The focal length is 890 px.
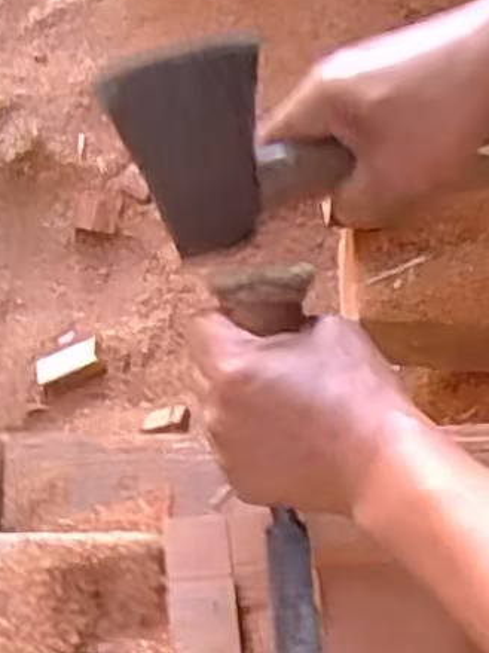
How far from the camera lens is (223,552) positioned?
1.662 ft

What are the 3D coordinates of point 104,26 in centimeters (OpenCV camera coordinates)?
(-19.6, -41.4, 129.3)

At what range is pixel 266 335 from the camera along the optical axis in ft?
1.459

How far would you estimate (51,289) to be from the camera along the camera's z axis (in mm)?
1251

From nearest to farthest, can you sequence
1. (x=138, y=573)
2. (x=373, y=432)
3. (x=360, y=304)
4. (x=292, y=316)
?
1. (x=373, y=432)
2. (x=292, y=316)
3. (x=138, y=573)
4. (x=360, y=304)

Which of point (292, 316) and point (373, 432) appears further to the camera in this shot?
point (292, 316)

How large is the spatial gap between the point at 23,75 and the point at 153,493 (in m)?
0.915

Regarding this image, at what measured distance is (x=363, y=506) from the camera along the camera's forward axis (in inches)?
15.94

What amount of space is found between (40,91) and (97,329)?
355mm

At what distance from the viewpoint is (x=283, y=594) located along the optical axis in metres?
0.481

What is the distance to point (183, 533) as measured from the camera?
20.00 inches

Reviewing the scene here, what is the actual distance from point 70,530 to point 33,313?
743mm

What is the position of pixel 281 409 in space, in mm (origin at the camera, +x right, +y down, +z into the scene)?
(17, 39, 419)

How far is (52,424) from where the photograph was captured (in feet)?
3.790

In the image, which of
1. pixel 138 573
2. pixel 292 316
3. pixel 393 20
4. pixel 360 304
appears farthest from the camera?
pixel 393 20

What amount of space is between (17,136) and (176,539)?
2.983 feet

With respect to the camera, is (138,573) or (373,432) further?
(138,573)

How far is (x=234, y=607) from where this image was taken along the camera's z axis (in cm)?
49.0

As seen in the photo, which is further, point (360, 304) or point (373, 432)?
point (360, 304)

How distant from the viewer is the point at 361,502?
1.330 ft

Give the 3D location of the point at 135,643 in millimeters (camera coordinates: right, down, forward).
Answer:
(-66, 192, 525)

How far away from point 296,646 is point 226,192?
0.248 metres

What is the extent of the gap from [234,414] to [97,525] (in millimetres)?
171
